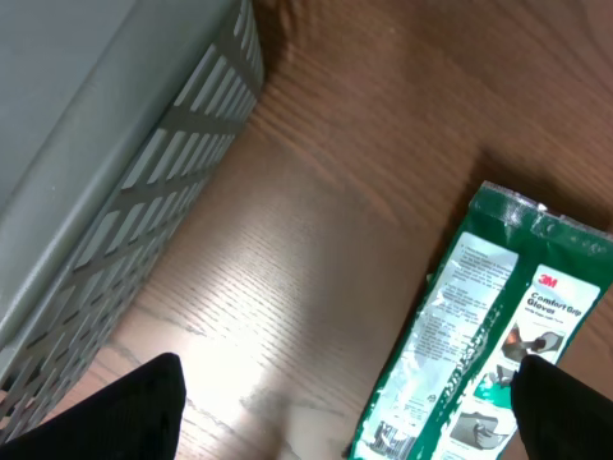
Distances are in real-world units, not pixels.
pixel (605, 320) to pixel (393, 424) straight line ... 8.8 in
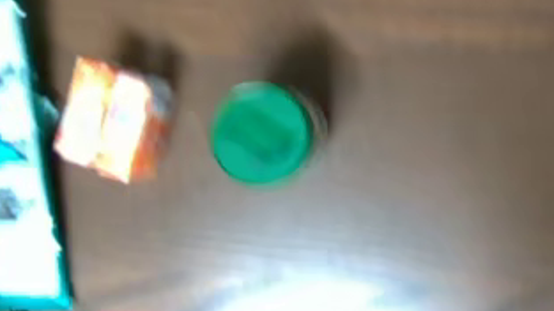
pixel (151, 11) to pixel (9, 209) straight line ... 7.8 in
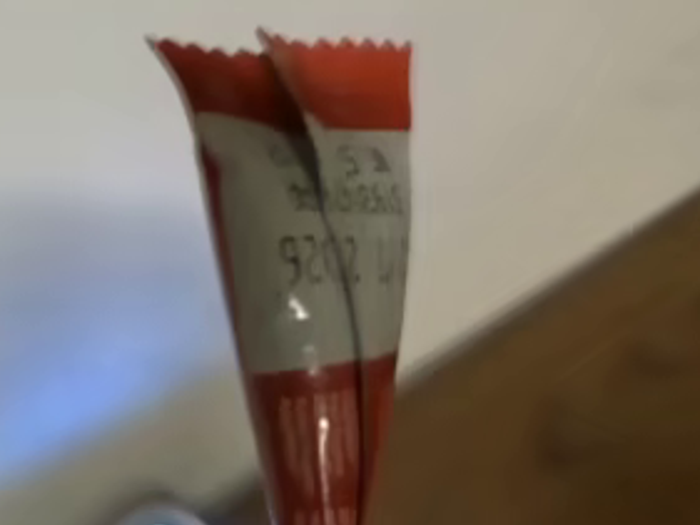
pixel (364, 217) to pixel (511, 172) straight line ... 15.0 in
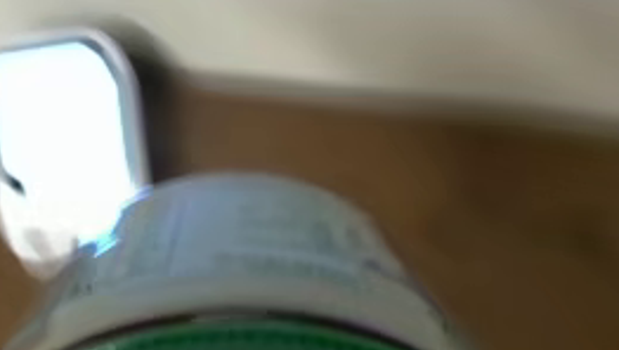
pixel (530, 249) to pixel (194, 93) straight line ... 9.8 in
